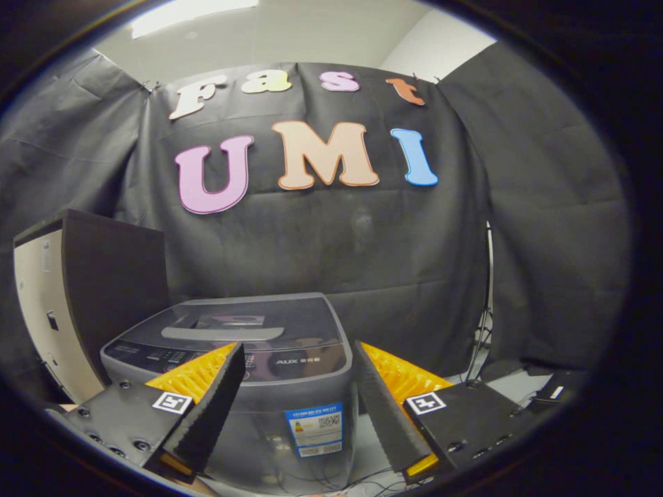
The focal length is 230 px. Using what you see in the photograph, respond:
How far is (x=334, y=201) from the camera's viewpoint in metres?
0.67

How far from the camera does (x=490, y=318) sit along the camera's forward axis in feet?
2.97

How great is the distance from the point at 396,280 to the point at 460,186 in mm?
506

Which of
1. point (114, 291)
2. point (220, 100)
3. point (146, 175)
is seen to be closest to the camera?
point (114, 291)

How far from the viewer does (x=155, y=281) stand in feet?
1.28

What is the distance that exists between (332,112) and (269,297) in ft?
2.50

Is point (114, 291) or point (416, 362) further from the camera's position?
point (416, 362)

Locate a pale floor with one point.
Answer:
[514, 383]

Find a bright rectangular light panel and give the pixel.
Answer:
(183, 12)

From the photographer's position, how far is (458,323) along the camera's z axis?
77.9cm

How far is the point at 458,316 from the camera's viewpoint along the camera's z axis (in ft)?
2.54

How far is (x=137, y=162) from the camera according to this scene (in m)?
0.59

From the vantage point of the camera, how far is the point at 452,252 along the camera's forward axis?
0.74 metres

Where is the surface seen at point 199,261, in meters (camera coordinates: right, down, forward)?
(-0.421, 0.046, 0.634)

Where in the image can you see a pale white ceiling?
(273, 34)

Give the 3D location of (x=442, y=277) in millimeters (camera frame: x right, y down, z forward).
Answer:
(397, 114, 731)

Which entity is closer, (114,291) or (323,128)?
(114,291)

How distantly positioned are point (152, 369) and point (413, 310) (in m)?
0.74

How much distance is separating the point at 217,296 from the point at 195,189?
1.366 ft

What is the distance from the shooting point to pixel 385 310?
27.15 inches
